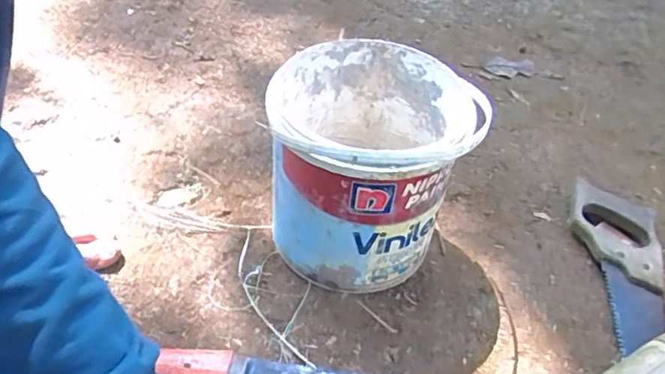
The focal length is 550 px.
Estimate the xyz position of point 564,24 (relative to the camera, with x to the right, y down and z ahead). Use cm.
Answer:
(43.1, -30.2, 101.8)

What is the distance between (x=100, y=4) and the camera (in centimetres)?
92.6

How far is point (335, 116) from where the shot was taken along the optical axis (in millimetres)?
619

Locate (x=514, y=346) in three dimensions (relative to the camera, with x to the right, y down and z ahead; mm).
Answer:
(178, 156, 537)

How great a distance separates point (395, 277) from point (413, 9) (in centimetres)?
61.5

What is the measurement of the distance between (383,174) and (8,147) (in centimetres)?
26.0

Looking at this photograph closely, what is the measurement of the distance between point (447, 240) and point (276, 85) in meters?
0.271

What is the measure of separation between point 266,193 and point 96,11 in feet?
1.636

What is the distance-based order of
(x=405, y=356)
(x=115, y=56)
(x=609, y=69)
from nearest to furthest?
(x=405, y=356)
(x=115, y=56)
(x=609, y=69)

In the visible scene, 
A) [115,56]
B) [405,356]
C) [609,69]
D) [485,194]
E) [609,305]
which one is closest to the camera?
[405,356]

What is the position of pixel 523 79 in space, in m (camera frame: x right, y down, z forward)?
(0.304, -0.171, 0.873)

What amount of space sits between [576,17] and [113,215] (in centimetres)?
90.0

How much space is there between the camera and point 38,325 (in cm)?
28.4

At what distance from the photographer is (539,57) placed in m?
0.930

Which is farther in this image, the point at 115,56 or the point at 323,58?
the point at 115,56

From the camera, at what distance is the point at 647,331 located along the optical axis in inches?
21.94

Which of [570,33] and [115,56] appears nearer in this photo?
[115,56]

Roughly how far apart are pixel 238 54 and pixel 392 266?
0.466 meters

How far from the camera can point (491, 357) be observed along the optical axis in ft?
1.738

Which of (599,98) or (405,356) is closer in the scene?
(405,356)

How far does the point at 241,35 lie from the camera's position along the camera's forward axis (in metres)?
0.886

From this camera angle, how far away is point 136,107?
730 mm

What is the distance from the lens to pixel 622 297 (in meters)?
0.584
